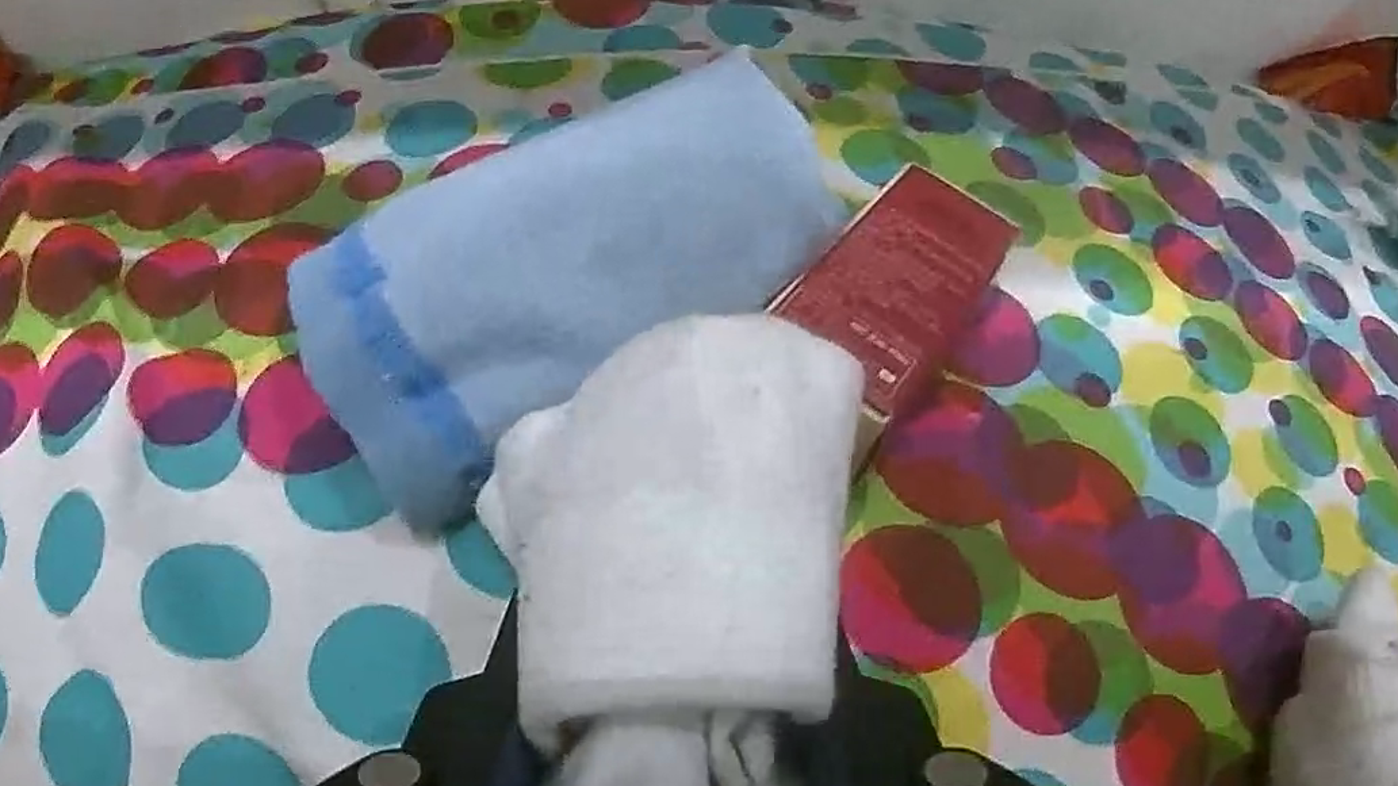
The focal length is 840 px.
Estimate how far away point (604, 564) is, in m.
0.093
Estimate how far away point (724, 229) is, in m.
0.138
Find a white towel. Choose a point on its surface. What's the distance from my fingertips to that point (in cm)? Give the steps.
Where the fingertips would meet: at (671, 621), depth ≈ 13.1 cm
White towel: at (665, 514), depth ≈ 9.4 cm
Ahead = object depth - fingertip depth = 9.4 - 13.1 = -3.7 cm
Right of the fingertips ≈ -0.1 cm
Down from the fingertips ≈ -2.2 cm
Total distance = sqrt(ahead^2 + right^2 + down^2) = sqrt((-3.7)^2 + (-0.1)^2 + (-2.2)^2) = 4.3 cm
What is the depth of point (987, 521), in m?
0.153
